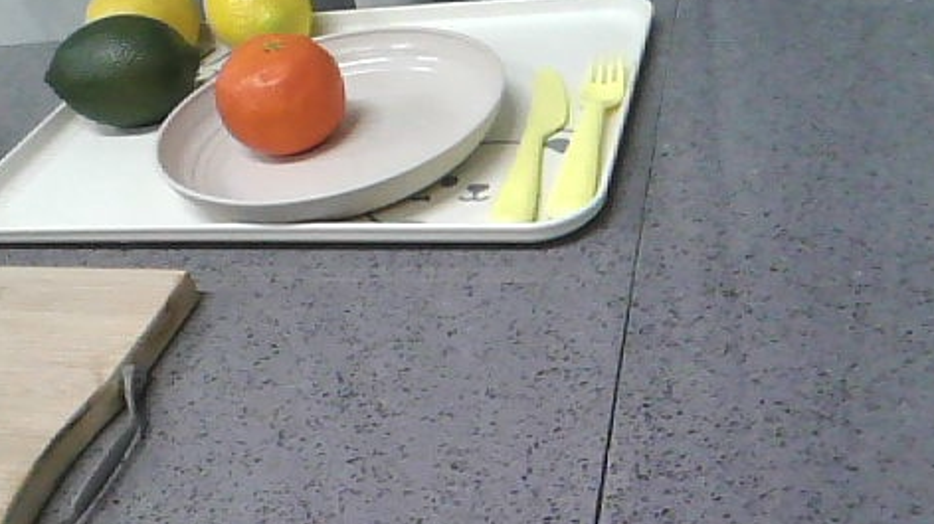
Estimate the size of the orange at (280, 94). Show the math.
True size ~ 6.8 cm
Endpoints: (216, 94), (343, 94)
Size in pixels = 343 - 216 = 127 px
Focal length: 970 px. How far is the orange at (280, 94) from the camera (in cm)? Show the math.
Depth = focal length * true size / size in pixels = 970 * 6.8 / 127 = 51.9 cm
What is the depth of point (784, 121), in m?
0.514
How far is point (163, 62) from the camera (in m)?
0.598
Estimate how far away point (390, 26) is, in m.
0.683
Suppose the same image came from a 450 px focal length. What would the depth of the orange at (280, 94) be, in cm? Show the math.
Depth = focal length * true size / size in pixels = 450 * 6.8 / 127 = 24.1 cm
